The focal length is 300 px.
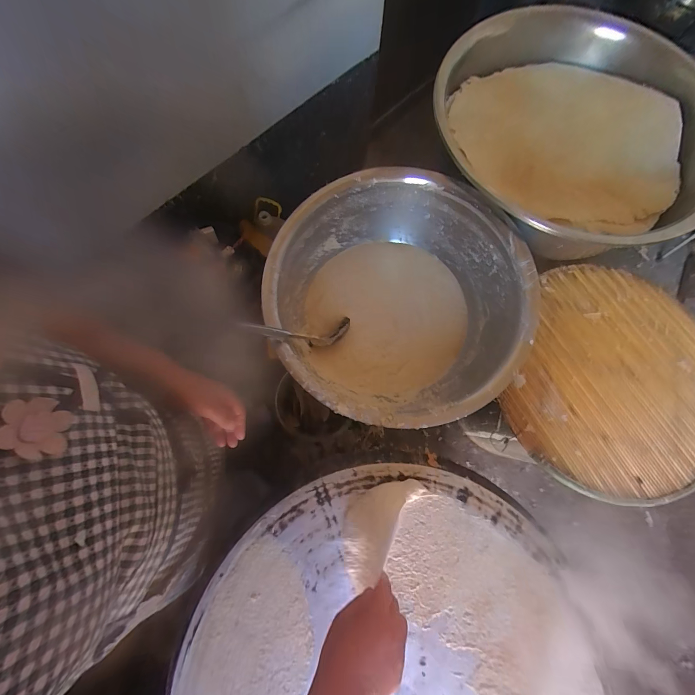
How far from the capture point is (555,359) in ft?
2.453

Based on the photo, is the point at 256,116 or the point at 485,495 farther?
the point at 256,116

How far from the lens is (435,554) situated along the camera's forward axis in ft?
1.515

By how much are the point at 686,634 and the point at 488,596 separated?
1368mm

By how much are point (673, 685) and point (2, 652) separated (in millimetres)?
1899

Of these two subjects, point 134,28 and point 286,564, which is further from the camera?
point 134,28

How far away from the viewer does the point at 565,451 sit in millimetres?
688

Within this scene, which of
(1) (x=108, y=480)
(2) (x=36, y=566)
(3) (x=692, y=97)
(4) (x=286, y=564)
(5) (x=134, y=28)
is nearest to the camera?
(2) (x=36, y=566)

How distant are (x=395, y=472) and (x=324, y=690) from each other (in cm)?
26.8

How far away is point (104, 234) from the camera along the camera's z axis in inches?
35.09

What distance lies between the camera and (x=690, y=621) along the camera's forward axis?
109.0cm

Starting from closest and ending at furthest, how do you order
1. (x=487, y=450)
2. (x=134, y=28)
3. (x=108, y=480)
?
(x=108, y=480) → (x=134, y=28) → (x=487, y=450)

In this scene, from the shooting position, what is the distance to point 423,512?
0.481m

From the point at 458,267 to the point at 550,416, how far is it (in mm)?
427

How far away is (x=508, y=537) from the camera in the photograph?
0.480 meters

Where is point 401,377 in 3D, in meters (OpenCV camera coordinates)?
(0.132, 0.072, 0.723)

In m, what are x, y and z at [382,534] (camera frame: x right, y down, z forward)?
(0.052, 0.275, 0.437)

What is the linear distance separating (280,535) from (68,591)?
32.9 centimetres

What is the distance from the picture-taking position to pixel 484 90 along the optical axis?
746 millimetres

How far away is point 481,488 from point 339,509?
0.787 feet

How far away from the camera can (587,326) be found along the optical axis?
2.536ft

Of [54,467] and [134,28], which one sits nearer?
[54,467]

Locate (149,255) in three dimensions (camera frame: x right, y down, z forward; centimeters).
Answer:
(-60.6, -28.0, 91.3)
